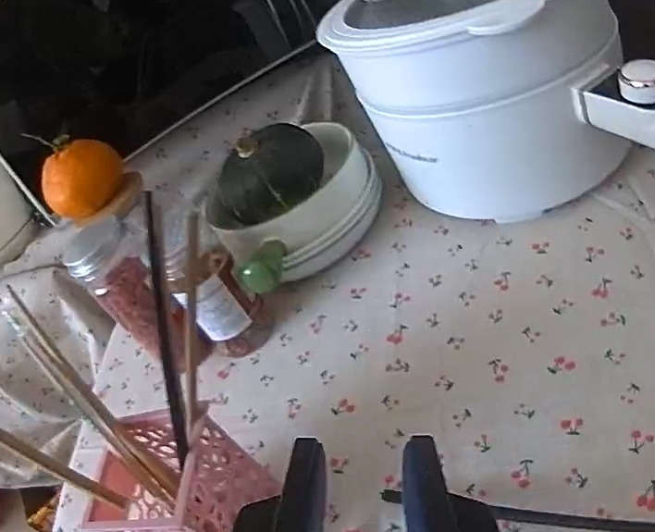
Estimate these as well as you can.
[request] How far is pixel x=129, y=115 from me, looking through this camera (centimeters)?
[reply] Roughly 58.6 cm
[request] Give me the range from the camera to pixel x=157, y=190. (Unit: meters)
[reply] Roughly 0.650 m
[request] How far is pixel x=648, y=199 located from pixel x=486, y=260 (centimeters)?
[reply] Roughly 14.0 cm
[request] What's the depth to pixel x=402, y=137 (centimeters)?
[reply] Roughly 42.0 cm
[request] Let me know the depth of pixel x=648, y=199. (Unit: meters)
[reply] Roughly 0.389 m
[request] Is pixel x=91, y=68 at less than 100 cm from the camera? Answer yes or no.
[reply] Yes
